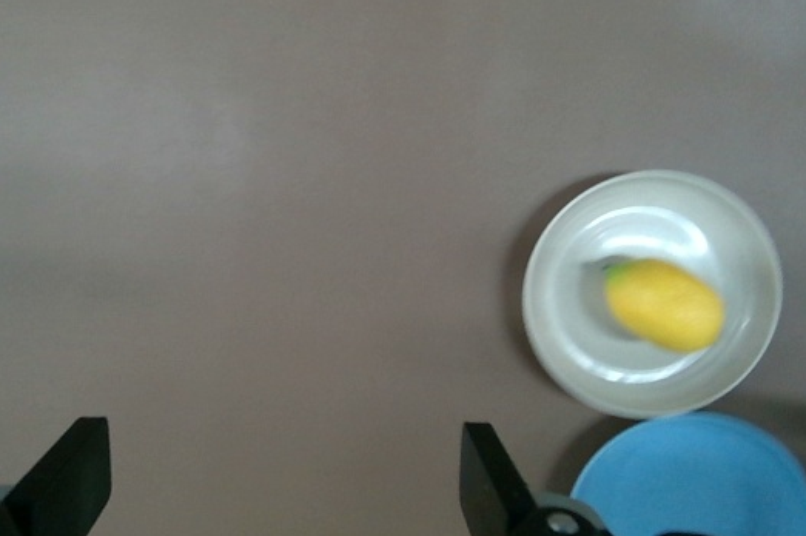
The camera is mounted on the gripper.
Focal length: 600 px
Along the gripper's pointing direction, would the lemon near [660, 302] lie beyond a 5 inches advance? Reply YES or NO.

YES.

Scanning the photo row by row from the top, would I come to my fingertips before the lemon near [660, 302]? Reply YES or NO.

NO.

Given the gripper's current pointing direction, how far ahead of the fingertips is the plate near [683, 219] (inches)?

12.5 inches.

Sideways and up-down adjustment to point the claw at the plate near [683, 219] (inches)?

11.8 inches to the right; 1.5 inches up.

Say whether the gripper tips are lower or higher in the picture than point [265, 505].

Higher.

